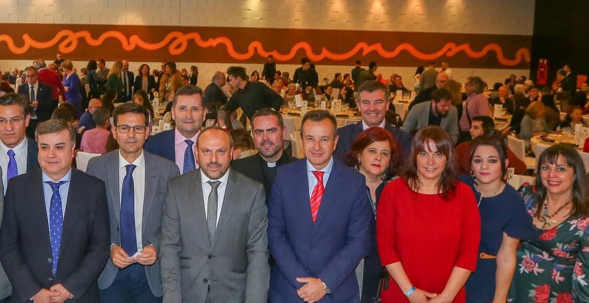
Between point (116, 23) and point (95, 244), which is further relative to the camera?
point (116, 23)

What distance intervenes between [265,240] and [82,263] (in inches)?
40.3

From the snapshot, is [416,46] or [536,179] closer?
[536,179]

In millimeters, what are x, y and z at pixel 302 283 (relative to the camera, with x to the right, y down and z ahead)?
(40, 720, 3683)

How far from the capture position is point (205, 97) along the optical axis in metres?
9.57

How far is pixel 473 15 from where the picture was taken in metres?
22.1

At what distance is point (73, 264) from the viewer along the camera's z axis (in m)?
3.60

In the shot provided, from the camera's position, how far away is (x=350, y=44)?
21527 millimetres

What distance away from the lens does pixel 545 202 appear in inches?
155

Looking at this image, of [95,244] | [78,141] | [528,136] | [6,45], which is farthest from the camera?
[6,45]

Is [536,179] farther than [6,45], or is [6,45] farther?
[6,45]

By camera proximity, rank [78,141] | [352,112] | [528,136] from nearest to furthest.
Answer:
[78,141] → [528,136] → [352,112]

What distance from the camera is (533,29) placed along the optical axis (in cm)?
2278

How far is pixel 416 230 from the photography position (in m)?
3.71

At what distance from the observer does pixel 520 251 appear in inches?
155

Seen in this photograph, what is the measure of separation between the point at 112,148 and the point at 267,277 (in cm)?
321

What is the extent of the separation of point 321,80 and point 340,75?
3045mm

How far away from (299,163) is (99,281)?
4.60 feet

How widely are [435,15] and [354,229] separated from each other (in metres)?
19.0

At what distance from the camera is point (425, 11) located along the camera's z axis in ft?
71.3

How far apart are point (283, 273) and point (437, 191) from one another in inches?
37.8

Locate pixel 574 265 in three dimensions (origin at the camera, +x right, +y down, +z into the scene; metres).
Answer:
(1.52, 0.63, 3.84)

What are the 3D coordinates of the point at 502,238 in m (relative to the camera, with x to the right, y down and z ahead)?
(1.15, 0.49, 3.90)
